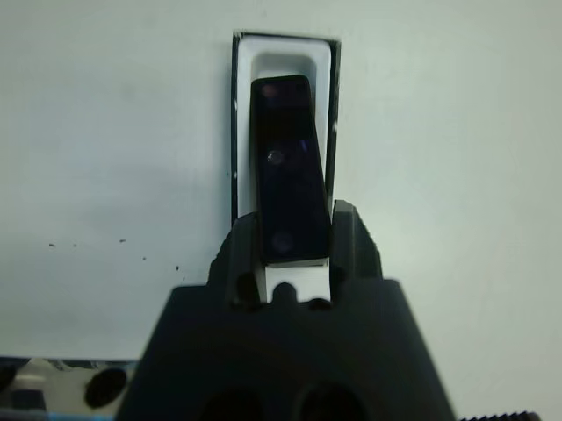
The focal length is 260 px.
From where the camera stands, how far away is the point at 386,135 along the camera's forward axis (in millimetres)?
149

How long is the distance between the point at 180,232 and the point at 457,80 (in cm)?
18.0

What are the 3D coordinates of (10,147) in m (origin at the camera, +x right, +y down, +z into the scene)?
(-0.147, -0.041, 0.132)

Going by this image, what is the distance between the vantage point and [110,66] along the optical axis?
132 millimetres

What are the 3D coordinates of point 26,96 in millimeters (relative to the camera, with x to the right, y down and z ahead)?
(-137, -67, 130)

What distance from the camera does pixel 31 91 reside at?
0.130 metres

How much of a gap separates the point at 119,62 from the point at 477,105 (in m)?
0.198

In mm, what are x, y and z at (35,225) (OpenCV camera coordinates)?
(-137, 0, 138)

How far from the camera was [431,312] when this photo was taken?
0.544ft

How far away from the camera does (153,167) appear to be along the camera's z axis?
139 mm

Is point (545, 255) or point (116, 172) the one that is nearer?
point (116, 172)

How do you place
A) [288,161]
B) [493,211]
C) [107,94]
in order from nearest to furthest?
1. [288,161]
2. [107,94]
3. [493,211]

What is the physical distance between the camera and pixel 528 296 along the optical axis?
0.171m

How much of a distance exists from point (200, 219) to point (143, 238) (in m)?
0.033

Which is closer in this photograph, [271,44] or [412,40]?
[271,44]

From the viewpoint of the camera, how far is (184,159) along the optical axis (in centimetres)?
14.0

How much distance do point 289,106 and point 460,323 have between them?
170 millimetres

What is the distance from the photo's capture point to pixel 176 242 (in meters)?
0.145

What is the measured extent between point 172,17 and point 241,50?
0.050 m

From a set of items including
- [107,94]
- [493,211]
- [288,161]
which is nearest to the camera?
[288,161]

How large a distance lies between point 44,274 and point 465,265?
0.247m

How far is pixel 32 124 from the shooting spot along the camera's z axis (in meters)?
0.132

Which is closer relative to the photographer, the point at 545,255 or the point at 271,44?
the point at 271,44
